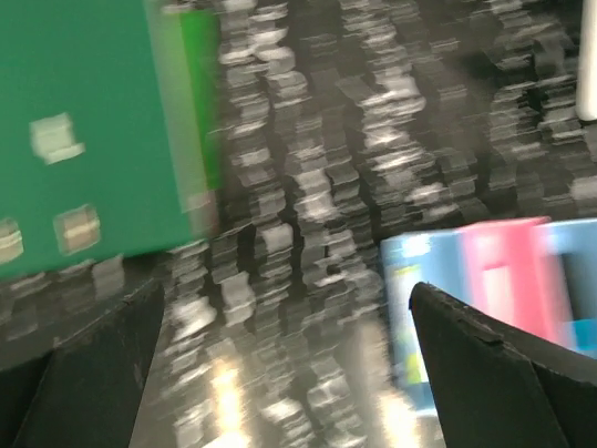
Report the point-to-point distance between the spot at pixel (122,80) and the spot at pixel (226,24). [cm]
19.6 cm
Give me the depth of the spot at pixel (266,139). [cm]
52.8 cm
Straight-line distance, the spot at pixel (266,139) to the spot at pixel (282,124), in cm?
2.8 cm
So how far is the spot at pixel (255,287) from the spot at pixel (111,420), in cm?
38.7 cm
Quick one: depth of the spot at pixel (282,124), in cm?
53.2 cm
